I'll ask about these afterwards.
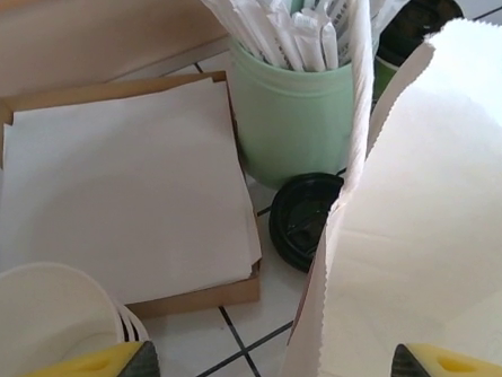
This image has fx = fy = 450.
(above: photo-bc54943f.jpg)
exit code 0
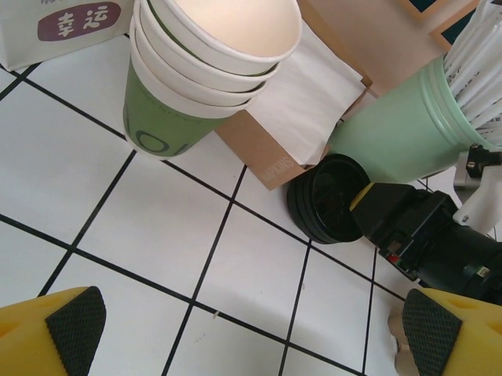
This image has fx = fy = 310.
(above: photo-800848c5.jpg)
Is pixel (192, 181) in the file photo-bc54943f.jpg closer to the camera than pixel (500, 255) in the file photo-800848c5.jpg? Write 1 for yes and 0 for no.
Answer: 0
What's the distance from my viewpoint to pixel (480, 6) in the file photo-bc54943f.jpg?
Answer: 54.6 centimeters.
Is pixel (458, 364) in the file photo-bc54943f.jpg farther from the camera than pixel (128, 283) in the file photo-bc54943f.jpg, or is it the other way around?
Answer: Pixel (128, 283) in the file photo-bc54943f.jpg.
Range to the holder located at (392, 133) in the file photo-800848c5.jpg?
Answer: 31.5 centimeters.
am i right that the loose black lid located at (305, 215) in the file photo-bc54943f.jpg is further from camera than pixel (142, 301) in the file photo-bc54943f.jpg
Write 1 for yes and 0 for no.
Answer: 1
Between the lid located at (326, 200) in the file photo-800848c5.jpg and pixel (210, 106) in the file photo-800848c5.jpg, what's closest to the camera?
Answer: Pixel (210, 106) in the file photo-800848c5.jpg.
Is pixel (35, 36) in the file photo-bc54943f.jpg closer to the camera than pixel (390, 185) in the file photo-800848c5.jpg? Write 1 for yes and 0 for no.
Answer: 0
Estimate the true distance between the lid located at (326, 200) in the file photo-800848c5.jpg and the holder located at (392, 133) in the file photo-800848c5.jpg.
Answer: 9.5 centimeters.
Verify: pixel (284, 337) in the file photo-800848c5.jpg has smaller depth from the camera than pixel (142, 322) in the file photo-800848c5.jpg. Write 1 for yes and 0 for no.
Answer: 0
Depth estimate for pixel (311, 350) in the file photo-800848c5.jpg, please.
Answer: 29.3 centimeters.
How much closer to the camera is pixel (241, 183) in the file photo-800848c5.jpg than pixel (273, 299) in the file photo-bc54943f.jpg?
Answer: 5.6 centimeters.
